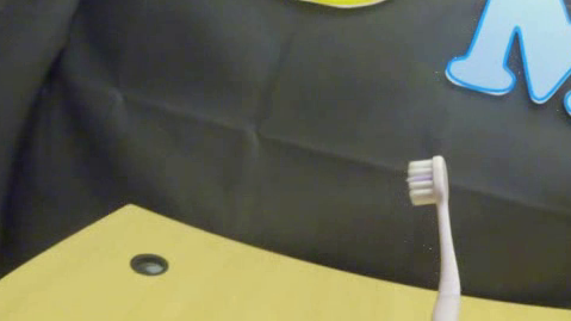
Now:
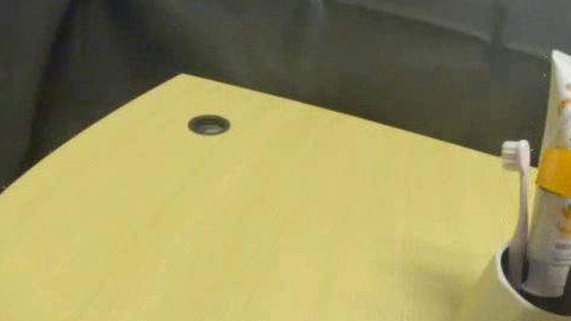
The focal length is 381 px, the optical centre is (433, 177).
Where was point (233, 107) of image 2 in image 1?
[172, 247]
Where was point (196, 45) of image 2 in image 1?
[143, 173]
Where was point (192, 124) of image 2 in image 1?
[134, 262]
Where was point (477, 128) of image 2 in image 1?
[411, 264]
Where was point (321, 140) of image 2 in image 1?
[253, 282]
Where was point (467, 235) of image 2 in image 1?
out of view
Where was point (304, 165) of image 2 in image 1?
[232, 311]
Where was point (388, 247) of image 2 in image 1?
out of view
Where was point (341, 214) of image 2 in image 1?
out of view
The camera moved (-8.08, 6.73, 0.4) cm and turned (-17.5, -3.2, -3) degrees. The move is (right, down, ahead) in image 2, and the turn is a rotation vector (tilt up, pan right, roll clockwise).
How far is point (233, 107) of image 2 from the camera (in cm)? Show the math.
Match in image 1: (172, 247)
Lens distortion: too large to triangulate
Depth by eye: about 55.9 cm
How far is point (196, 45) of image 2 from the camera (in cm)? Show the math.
Match in image 1: (143, 173)
Lens distortion: too large to triangulate
Depth by eye: about 61.6 cm
